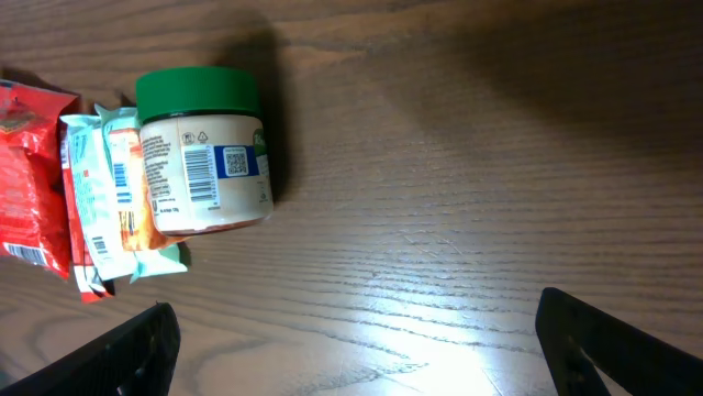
Find the displacement vector from the gripper fingertips to the red snack packet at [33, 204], in cm, with components along the camera axes, x right, y down, z forward.
Answer: -25.6, -2.9, 19.2
Using camera axes x right, y down, z forward, what displacement in cm would take the gripper's fingertips to the jar?
Answer: -7.4, -6.5, 8.5
